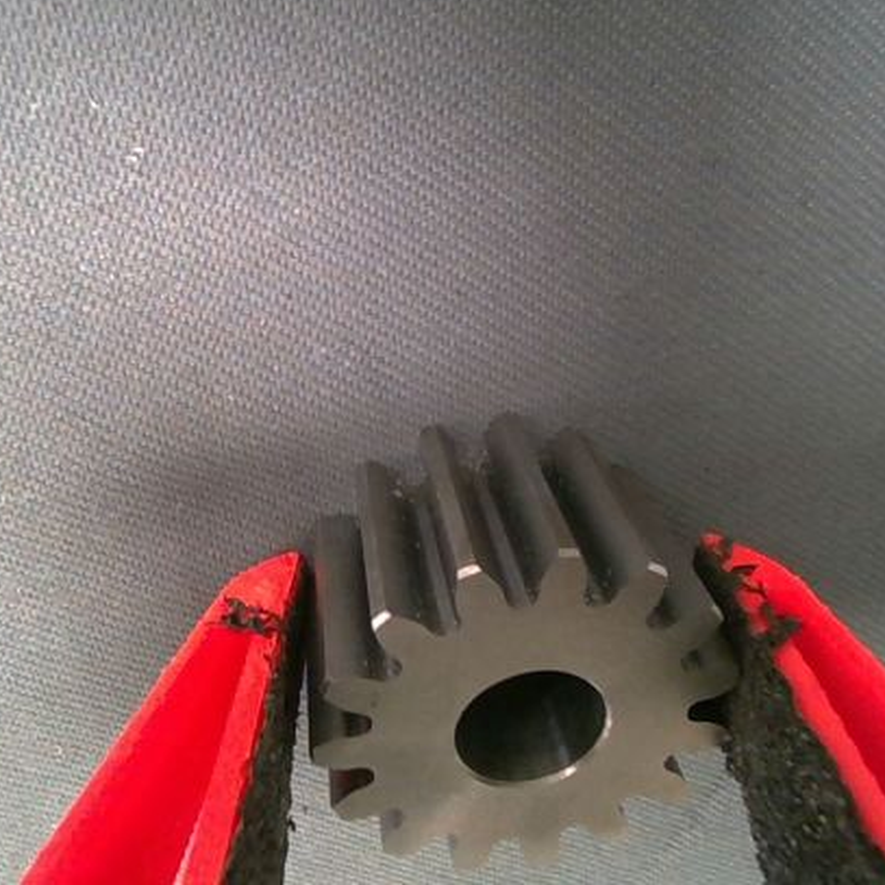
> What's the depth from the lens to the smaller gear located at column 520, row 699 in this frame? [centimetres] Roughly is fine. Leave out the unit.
9
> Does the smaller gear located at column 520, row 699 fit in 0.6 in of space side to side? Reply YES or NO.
NO.
